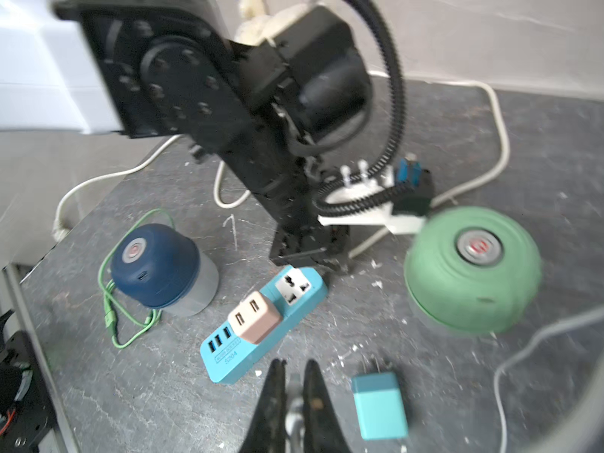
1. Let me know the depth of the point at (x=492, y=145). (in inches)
13.8 in
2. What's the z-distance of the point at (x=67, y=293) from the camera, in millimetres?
448 mm
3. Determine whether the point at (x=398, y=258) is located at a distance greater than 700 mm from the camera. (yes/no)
no
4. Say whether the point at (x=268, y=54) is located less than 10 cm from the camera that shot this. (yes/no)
no
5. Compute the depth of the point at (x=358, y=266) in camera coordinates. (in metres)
0.319 m
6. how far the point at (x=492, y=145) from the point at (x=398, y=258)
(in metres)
0.206 m
